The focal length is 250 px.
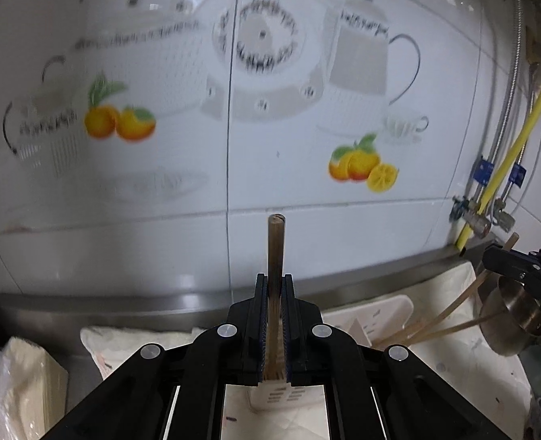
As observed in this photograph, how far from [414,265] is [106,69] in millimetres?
468

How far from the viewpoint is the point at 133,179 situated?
0.193 meters

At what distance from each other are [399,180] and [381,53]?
15.3cm

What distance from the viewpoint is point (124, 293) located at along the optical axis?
259 mm

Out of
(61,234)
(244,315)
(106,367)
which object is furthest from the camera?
(106,367)

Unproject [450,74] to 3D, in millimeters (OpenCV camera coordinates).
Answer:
(221, -179, 206)

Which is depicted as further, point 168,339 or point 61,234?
point 168,339

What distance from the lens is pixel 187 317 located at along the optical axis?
10.33 inches

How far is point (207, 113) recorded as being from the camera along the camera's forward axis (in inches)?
7.15

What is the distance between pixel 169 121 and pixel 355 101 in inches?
6.57

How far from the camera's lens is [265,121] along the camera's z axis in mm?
198

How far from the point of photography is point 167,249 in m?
0.242

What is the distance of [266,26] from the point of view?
0.152m

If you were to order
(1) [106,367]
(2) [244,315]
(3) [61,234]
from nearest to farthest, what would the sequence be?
(2) [244,315]
(3) [61,234]
(1) [106,367]

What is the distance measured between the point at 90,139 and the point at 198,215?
127 mm

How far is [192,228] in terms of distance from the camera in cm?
23.7

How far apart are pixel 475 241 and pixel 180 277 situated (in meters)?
0.586

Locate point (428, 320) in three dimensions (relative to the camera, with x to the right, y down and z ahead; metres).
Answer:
(0.304, 0.196, 0.380)

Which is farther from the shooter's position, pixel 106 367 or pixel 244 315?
pixel 106 367

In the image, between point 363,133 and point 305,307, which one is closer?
point 305,307

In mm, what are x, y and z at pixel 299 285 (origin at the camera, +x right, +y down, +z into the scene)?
(38, 85, 312)

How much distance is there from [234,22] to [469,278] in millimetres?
638

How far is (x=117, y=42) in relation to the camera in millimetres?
126
